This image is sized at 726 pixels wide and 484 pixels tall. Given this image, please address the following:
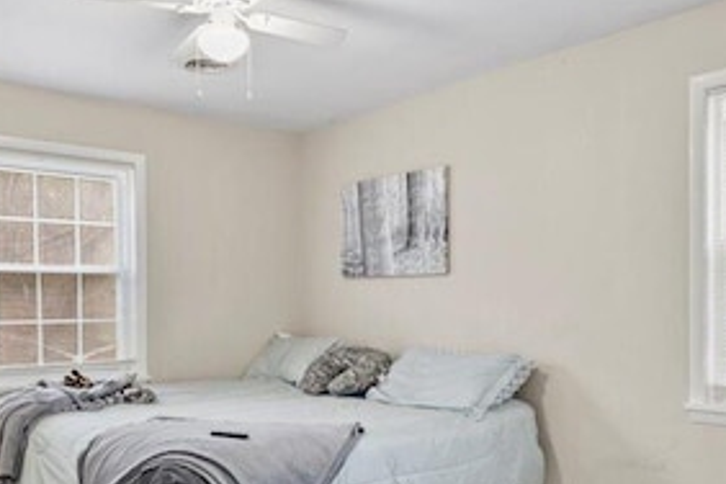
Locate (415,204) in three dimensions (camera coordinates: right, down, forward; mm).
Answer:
(313, -212, 4477)

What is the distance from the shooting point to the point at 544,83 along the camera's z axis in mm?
3863

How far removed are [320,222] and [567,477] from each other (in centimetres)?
249

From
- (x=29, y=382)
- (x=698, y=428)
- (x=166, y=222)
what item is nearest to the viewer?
(x=698, y=428)

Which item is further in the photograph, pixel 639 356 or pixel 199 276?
pixel 199 276

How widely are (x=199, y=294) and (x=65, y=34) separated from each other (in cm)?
196

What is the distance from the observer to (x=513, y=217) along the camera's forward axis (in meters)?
3.96

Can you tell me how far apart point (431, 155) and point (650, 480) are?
218 cm

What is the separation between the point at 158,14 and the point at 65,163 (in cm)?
148

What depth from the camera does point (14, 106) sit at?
13.3 feet

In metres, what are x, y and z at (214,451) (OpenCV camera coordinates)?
(-0.53, 0.75, 2.48)

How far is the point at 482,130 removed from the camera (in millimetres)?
4149

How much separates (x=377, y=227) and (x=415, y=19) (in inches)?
65.2

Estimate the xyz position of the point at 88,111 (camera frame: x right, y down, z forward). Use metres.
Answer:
(-1.67, -0.77, 4.36)

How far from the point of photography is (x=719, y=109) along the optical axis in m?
3.25

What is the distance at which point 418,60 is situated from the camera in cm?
390

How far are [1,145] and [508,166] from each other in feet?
9.21

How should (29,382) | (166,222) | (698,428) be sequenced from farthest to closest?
(166,222), (29,382), (698,428)

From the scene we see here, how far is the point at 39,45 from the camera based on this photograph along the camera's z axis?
3490 millimetres

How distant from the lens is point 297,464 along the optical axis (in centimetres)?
258

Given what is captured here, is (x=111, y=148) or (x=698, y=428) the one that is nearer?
(x=698, y=428)

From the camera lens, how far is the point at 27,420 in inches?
132

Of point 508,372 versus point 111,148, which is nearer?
point 508,372
